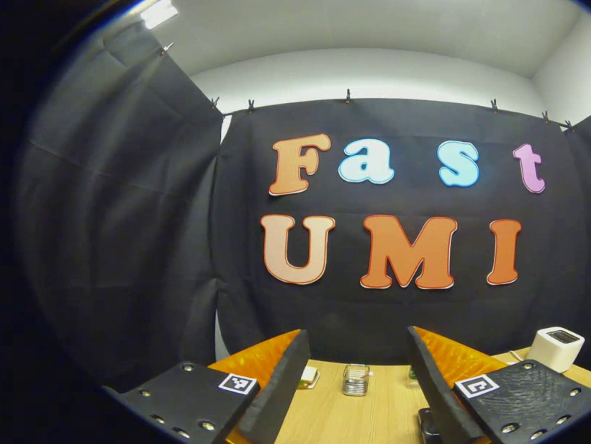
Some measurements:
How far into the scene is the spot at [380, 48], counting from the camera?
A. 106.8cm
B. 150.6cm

A

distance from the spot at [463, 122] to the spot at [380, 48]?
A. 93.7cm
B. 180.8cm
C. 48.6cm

A

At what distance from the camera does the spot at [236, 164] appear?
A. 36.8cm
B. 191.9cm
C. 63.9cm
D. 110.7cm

D

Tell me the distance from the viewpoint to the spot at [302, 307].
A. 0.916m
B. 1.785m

A

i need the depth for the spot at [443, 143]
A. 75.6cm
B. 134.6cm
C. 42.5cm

A

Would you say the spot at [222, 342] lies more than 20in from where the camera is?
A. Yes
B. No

A

